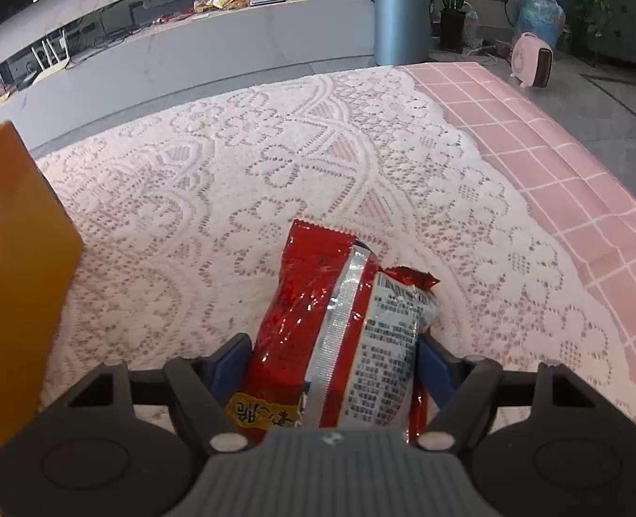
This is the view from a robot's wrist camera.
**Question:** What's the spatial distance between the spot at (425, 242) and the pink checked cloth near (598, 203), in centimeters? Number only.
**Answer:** 16.7

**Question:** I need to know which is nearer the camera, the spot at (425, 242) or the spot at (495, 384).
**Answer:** spot at (495, 384)

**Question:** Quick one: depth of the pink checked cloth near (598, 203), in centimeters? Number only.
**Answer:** 21.7

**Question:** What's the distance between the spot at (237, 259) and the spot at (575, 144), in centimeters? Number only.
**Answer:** 33.4

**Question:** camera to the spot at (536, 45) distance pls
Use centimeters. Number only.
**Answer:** 107.0

